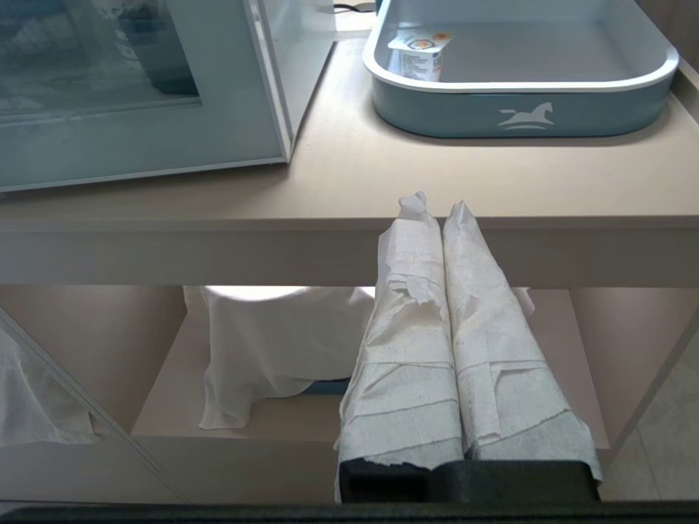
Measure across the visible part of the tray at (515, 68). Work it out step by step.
Physical size ≈ 32.3 cm
Opposite edges: (368, 68), (676, 68)
Size in the image = 676 − 368 = 308 px
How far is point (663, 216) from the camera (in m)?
0.42
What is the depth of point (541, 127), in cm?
50.1
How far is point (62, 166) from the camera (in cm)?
48.9
